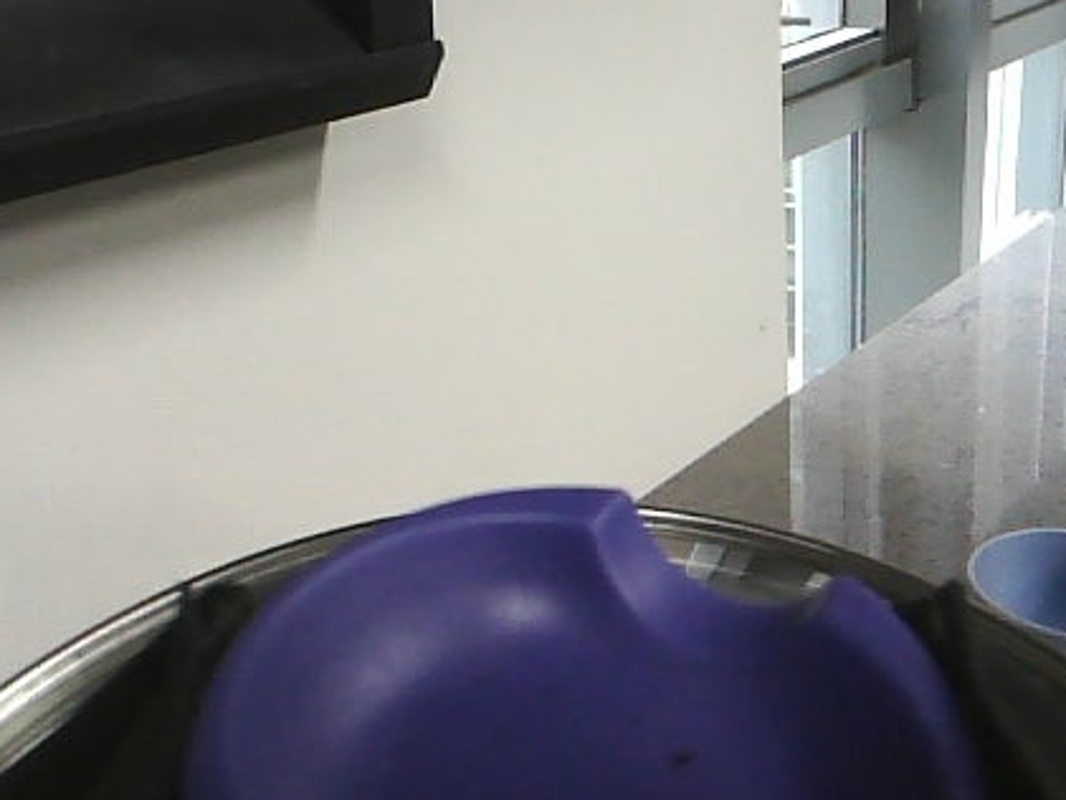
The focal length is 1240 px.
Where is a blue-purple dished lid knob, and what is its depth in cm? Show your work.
Position in the image: (502, 755)
Edges: (193, 736), (965, 736)
Span in pixels = 965 - 193 = 772 px
Physical span ~ 5.0 cm
Depth = focal length * physical span / span in pixels = 1240 * 5.0 / 772 = 8.0 cm
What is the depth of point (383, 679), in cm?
8.9
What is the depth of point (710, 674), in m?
0.090
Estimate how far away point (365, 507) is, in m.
0.615
